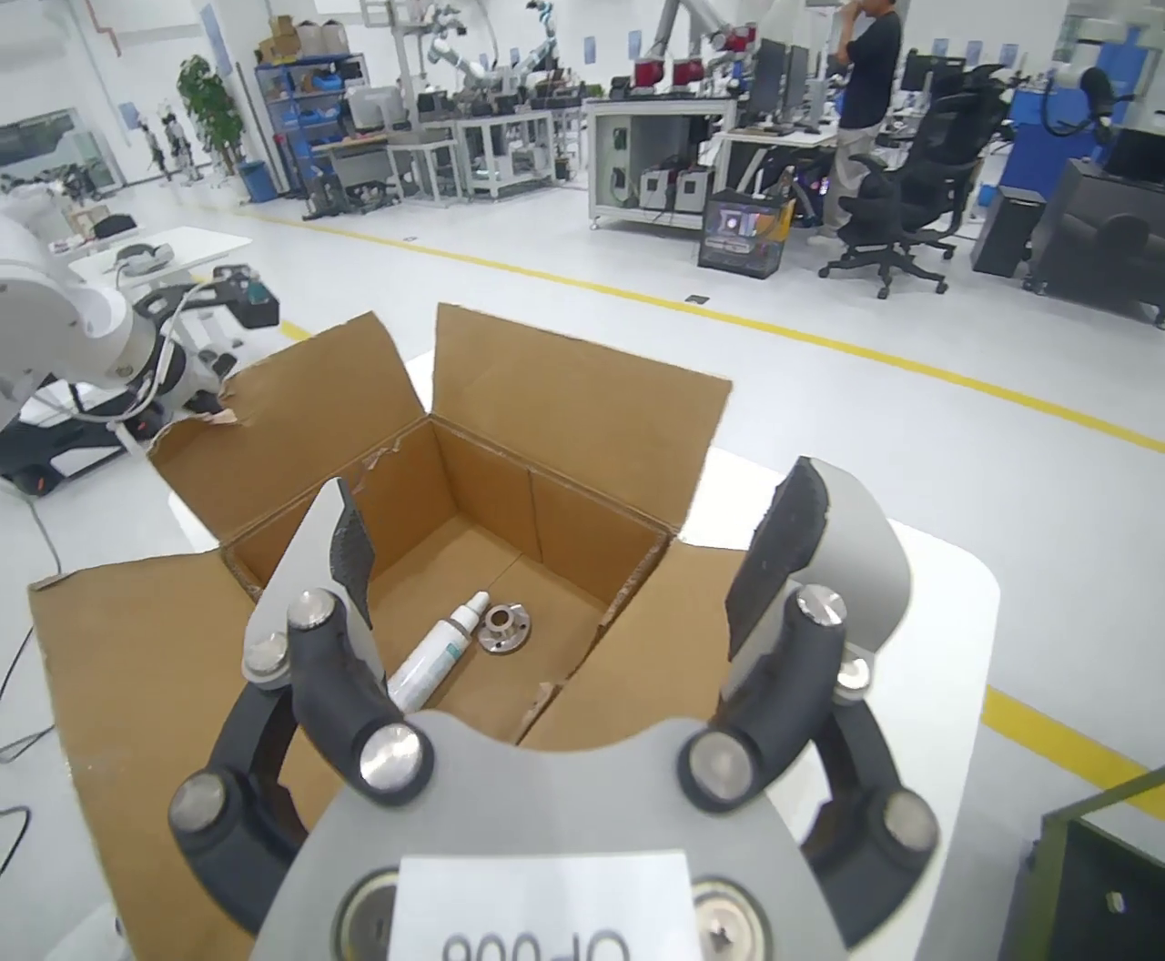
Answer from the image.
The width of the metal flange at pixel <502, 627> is 5.1 cm.
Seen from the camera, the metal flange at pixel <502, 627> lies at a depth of 43.3 cm.
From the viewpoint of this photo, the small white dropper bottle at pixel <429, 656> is 40.4 cm away.
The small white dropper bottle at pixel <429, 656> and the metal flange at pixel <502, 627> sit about 7.2 cm from each other.
